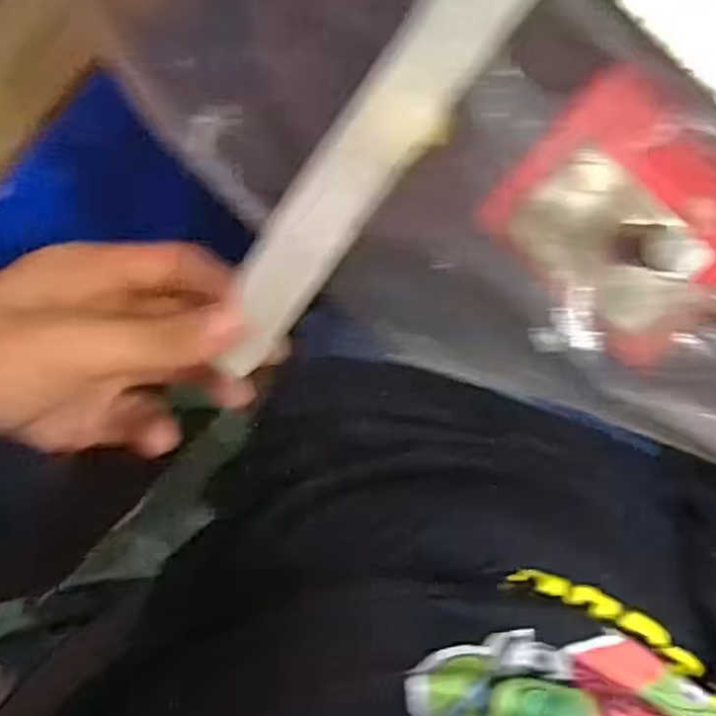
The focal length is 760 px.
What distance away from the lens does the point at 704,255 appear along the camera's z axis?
23.5cm

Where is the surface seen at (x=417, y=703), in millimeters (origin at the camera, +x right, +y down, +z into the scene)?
(21, 107, 242)

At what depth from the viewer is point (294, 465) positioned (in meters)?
0.395

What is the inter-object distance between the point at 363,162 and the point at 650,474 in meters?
0.243

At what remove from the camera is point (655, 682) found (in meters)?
0.299

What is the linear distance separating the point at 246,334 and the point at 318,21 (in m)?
0.117

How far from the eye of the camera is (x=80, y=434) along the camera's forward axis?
337 millimetres

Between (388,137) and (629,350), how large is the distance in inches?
4.32

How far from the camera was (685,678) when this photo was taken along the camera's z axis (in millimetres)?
304

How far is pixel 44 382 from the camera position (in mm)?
286

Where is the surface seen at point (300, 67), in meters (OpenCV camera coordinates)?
(-0.018, -0.106, 0.280)

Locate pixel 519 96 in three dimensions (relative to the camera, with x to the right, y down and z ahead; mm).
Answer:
(52, -84, 231)

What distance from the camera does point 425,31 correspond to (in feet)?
0.764

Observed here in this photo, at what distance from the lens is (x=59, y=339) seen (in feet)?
0.940

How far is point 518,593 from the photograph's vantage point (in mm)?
330
